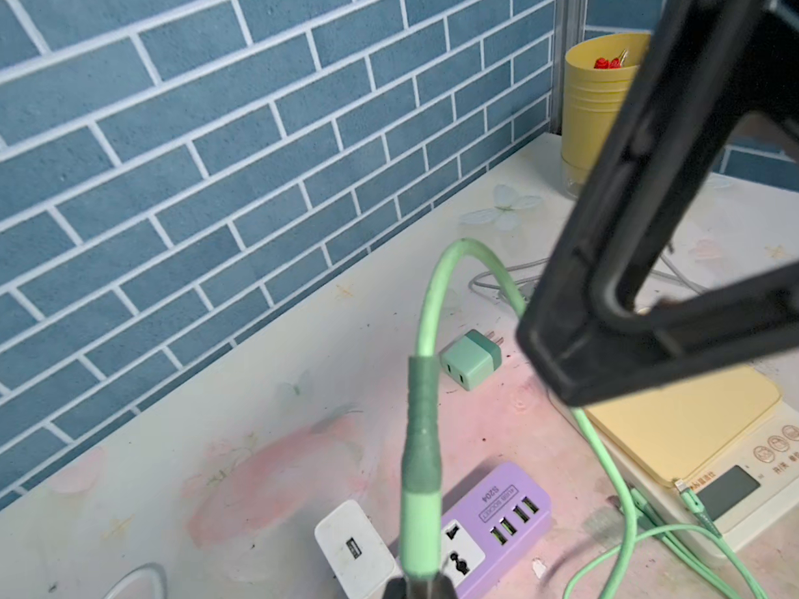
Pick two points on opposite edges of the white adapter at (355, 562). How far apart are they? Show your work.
Physical size ≈ 3.3 cm
Endpoints: (335, 575), (385, 544)
Size in the image = sqrt((385 - 335)^2 + (575 - 544)^2) = 59 px
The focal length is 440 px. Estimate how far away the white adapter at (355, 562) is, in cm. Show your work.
Distance from the camera = focal length * physical size / size in the image = 440 * 3.3 / 59 = 24.6 cm
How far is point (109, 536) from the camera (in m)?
0.387
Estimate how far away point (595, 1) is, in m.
0.633
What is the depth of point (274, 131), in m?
0.462
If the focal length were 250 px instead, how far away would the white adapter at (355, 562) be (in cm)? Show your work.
Distance from the camera = focal length * physical size / size in the image = 250 * 3.3 / 59 = 14.0 cm
